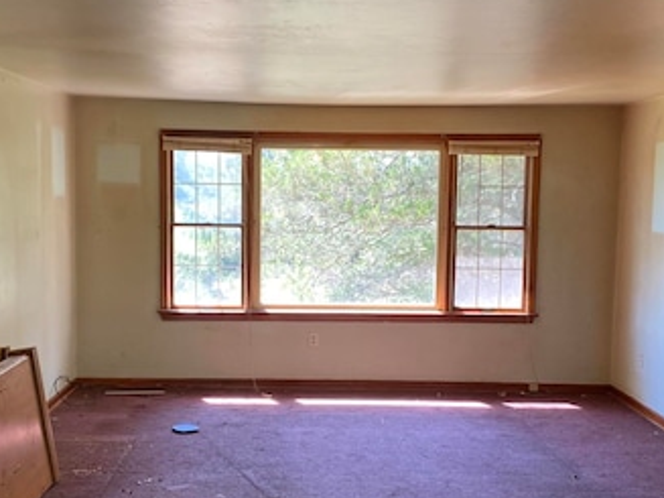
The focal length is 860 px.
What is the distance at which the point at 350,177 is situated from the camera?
23.2 feet

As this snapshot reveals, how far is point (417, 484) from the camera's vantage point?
476 centimetres

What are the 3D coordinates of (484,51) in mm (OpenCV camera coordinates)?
(729, -939, 4208)

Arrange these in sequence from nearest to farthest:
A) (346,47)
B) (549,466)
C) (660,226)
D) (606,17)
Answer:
1. (606,17)
2. (346,47)
3. (549,466)
4. (660,226)

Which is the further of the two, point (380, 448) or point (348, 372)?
point (348, 372)

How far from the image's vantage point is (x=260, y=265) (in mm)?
7058

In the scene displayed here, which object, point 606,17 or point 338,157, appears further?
point 338,157

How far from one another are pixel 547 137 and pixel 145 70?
3408mm

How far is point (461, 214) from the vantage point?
7036 millimetres

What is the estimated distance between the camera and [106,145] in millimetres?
6885

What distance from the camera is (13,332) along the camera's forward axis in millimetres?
5367

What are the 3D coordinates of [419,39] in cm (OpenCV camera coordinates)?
(39, -93, 391)

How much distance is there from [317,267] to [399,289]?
2.29 ft

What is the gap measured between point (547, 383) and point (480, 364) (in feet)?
1.90

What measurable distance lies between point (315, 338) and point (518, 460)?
227 cm

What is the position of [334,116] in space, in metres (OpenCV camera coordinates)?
(0.01, -1.05, 7.00)

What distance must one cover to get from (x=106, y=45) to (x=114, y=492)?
2.29m

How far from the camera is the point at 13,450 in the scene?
164 inches

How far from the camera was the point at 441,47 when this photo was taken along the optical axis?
4122 mm

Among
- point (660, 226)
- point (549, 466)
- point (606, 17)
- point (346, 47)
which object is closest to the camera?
point (606, 17)

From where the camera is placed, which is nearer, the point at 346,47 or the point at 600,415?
the point at 346,47

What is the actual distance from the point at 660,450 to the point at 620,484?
32.2 inches

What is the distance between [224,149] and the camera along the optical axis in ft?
22.7
